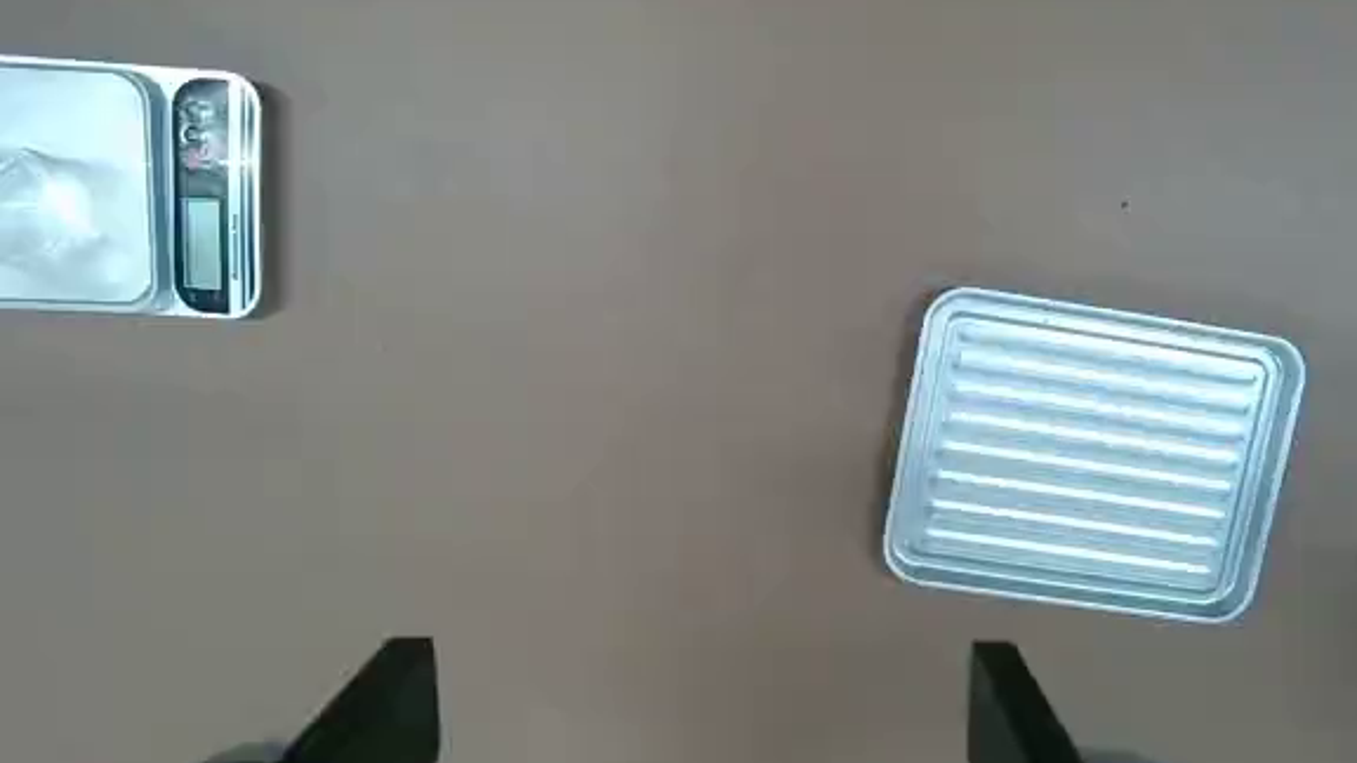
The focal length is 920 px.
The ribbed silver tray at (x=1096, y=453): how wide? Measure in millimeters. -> 257 mm
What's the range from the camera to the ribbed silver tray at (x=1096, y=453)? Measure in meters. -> Somewhere near 0.607 m.
